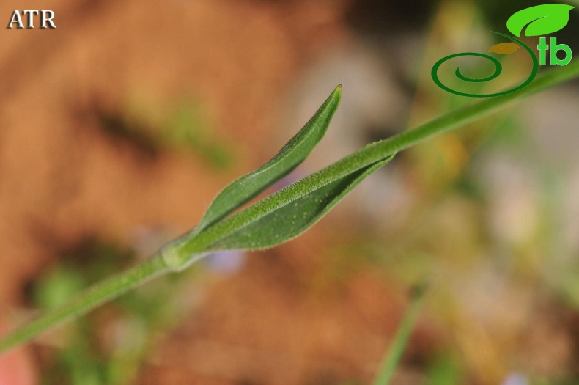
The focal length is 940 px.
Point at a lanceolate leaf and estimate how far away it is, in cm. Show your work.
Position in the image: (282, 212)
Edge pixels: (182, 262), (392, 156)
Size in the image = sqrt((392 - 182)^2 + (262 - 156)^2) = 235 px
Actual size: about 2.9 cm
Depth = focal length * actual size / size in the image = 940 * 2.9 / 235 = 11.6 cm
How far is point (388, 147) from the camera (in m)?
0.099
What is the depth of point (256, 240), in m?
0.121
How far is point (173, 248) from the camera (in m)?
0.120
